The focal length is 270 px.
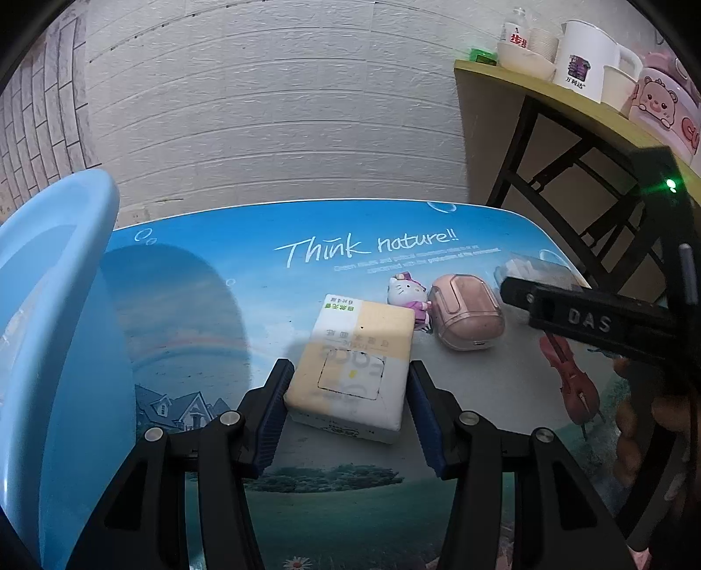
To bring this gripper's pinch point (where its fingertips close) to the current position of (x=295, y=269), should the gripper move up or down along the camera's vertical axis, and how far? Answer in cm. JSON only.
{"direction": "up", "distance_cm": 5.3}

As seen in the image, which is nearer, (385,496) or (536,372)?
(385,496)

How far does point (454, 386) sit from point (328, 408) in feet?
0.238

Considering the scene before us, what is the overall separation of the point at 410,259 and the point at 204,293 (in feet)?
0.482

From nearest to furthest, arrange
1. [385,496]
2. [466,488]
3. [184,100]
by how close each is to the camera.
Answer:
[466,488], [385,496], [184,100]

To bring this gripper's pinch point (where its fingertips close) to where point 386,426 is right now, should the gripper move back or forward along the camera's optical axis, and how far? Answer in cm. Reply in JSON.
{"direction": "back", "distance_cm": 3.9}

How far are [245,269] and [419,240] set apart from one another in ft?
0.450

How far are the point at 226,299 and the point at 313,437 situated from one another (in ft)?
0.322

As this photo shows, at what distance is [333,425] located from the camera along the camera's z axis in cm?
10.1

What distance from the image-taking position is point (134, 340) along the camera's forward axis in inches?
4.97

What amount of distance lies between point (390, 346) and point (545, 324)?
2.96 inches

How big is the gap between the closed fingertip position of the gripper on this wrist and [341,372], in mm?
26

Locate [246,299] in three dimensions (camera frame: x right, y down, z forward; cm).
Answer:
(-6.4, 0.1, 15.7)

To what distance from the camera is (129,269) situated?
0.165 meters

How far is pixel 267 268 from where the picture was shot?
176 mm

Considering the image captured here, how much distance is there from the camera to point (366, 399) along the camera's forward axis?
0.098m

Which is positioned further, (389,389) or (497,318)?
(497,318)

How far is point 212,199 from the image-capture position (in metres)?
0.608

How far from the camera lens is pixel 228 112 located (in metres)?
0.446

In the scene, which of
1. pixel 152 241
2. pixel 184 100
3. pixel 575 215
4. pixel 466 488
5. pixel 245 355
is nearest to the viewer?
pixel 466 488

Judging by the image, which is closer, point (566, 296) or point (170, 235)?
point (566, 296)

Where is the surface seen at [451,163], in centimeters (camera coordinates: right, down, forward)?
(27.2, -35.8, 62.3)

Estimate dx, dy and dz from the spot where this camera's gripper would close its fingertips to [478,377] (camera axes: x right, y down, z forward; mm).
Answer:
(72, 10, 4)

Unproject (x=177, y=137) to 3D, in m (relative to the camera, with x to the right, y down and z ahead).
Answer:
(-0.405, -0.375, 0.453)

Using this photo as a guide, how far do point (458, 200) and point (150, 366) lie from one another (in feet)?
2.657

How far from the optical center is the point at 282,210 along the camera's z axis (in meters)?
0.227

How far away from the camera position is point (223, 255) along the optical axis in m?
0.182
